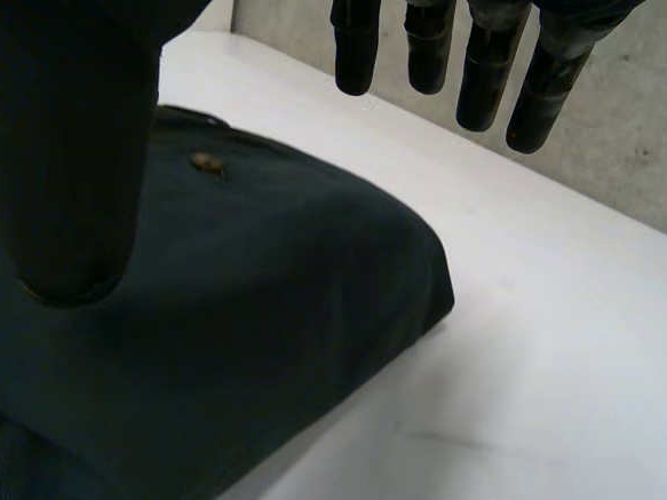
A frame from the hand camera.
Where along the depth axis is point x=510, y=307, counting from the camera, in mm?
The depth is 312 millimetres.

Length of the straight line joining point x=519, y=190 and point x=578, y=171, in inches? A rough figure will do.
I get 5 inches.

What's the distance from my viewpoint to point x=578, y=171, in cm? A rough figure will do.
The depth is 60 centimetres.

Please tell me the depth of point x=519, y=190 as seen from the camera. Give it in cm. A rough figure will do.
That's 54 centimetres.

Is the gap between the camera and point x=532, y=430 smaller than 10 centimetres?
no

